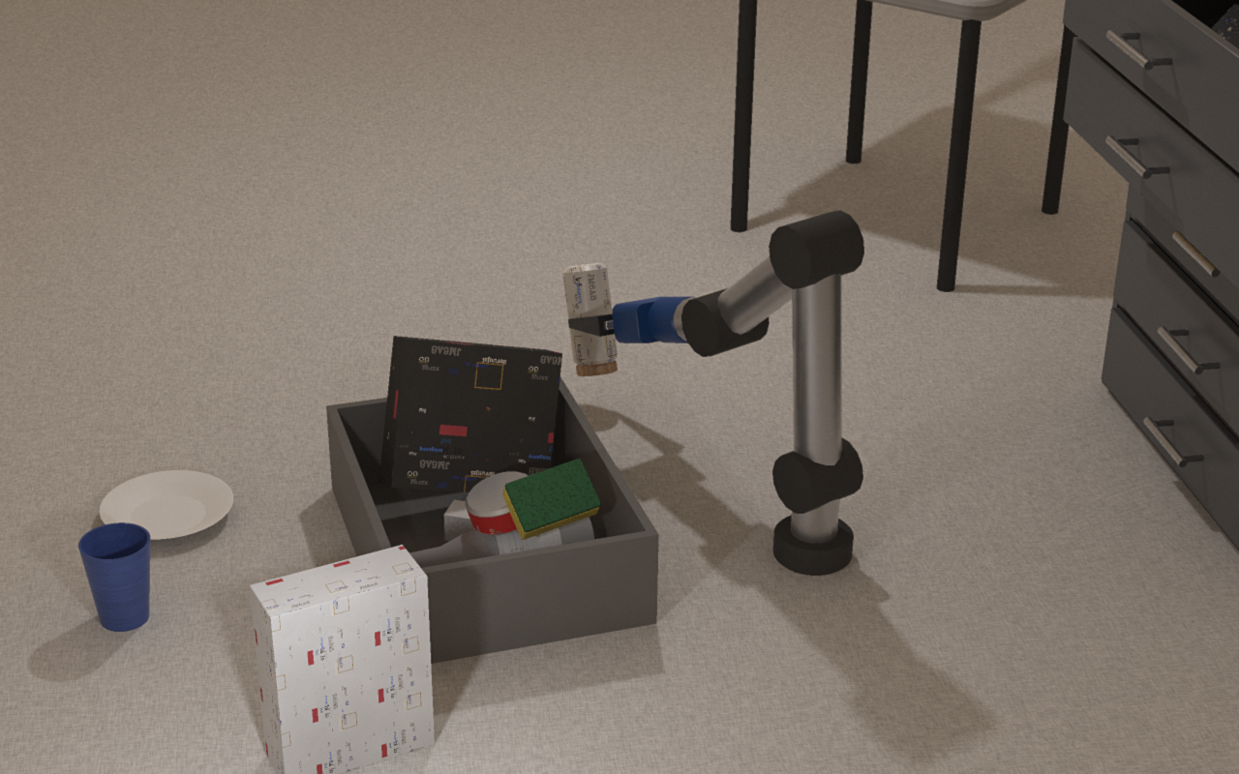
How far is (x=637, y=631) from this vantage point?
2200mm

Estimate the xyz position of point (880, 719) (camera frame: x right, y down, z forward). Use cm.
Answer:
(27.7, 35.3, 206.3)

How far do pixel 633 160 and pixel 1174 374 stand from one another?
4.134 feet

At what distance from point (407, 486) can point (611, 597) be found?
12.50 inches

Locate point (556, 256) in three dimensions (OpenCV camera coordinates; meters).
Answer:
(-0.101, -0.208, 3.100)

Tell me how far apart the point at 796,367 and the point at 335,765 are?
68.4 centimetres

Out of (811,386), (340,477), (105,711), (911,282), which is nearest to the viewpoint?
(105,711)

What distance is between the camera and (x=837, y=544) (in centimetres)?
230.0

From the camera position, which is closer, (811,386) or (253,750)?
(253,750)

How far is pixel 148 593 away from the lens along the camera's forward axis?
2.194 meters

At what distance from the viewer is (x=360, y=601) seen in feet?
6.212

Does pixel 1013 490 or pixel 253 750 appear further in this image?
pixel 1013 490

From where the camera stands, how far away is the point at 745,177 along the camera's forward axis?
3.149m

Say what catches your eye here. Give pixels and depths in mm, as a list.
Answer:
- plate [168,502]: 2426 mm
- cup [118,574]: 2143 mm

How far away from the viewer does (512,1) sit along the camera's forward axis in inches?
169.37

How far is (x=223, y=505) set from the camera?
240.0 centimetres

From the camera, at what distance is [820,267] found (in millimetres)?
2136

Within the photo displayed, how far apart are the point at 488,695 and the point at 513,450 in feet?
1.265
